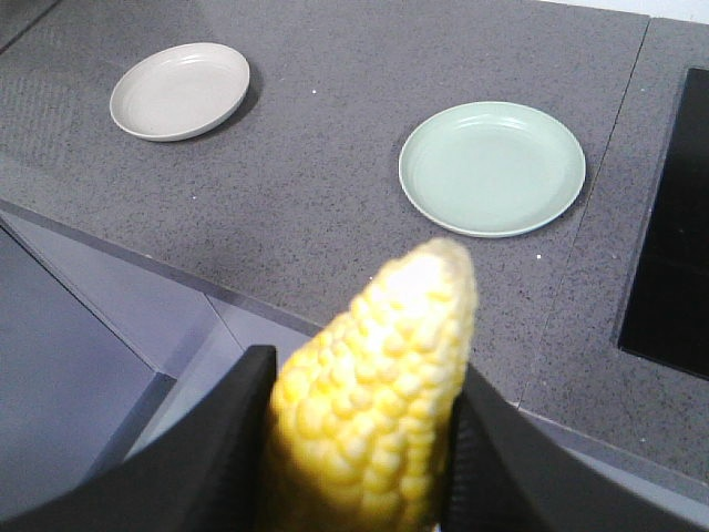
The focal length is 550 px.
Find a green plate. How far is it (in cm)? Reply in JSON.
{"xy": [493, 167], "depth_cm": 61.7}
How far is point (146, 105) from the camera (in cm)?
78.2
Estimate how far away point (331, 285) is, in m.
0.565
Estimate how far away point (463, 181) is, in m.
0.612
